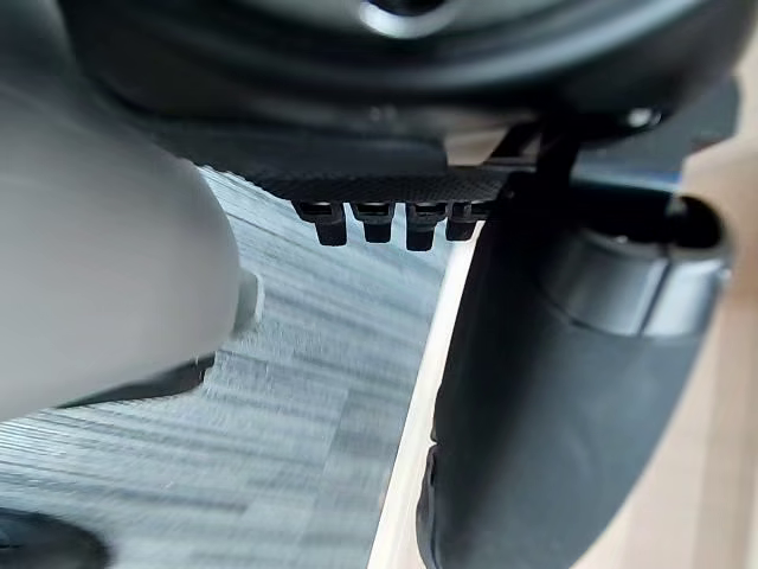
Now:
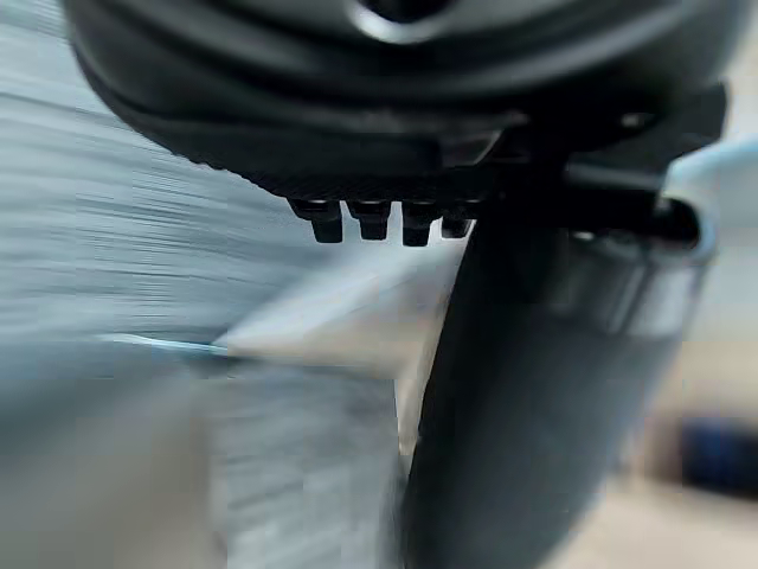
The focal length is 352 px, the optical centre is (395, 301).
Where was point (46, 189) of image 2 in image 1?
hidden
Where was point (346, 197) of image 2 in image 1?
on the gripper
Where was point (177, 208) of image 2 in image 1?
hidden
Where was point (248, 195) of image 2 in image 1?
hidden
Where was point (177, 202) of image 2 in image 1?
hidden
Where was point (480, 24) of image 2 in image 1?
on the gripper
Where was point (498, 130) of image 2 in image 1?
on the gripper
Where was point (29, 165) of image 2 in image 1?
hidden
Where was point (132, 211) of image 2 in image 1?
hidden
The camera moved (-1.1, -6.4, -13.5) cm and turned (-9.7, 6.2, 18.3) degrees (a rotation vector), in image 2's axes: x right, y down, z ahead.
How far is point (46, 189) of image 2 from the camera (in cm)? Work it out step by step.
Same point in image 1: hidden, so can't triangulate
Depth by eye: about 47.3 cm
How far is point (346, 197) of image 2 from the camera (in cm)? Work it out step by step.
Same point in image 1: it moves with the camera, so can't triangulate
Depth by eye: about 7.7 cm
